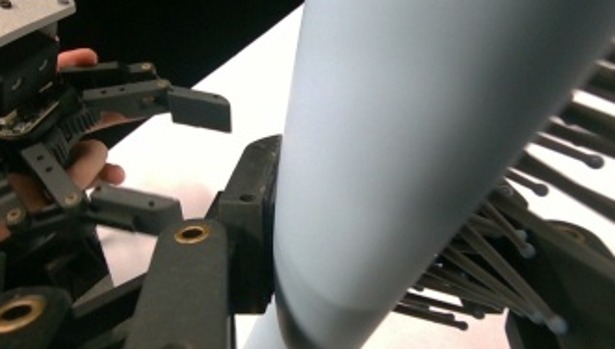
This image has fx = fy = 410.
Out of the brush seen at [431, 121] and the spot at [56, 221], the one further from the camera is the spot at [56, 221].
Out of the spot at [313, 338] and the spot at [305, 103], the one further from the camera is the spot at [313, 338].
Out of the spot at [539, 266] and the spot at [56, 179], the one further from the camera is the spot at [56, 179].
Out of the spot at [39, 19] and the spot at [517, 292], the one further from the camera is the spot at [39, 19].
The brush seen at [431, 121] lies at a distance from the spot at [305, 103] of about 2 cm.
